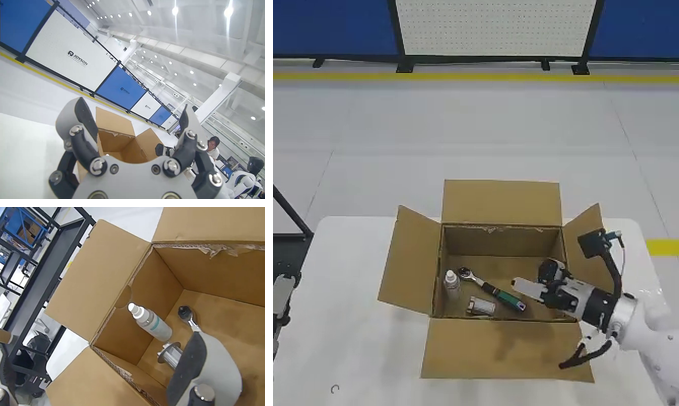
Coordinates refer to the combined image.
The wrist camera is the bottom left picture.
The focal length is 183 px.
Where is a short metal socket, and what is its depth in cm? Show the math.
Pixel: (169, 353)
Endpoints: (165, 362), (176, 342)
Size in pixels = √((176 - 165)² + (362 - 342)²) = 23 px
Real size ≈ 4.5 cm
Distance = focal length · real size / size in pixels = 183 · 4.5 / 23 = 35.8 cm
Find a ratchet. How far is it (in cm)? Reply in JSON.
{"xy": [187, 316], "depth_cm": 39.0}
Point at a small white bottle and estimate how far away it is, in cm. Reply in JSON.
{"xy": [152, 321], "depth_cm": 35.5}
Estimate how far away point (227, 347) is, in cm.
33.0
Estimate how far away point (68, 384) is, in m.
0.321
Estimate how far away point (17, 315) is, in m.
1.023
